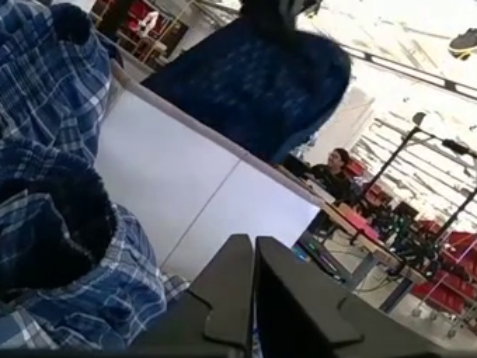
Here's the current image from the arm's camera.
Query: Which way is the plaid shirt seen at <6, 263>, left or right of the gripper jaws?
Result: left
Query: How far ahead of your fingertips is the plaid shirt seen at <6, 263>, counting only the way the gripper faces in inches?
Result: 3.7 inches
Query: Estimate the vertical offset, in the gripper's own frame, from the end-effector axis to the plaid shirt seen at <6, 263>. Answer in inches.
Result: 2.3 inches down
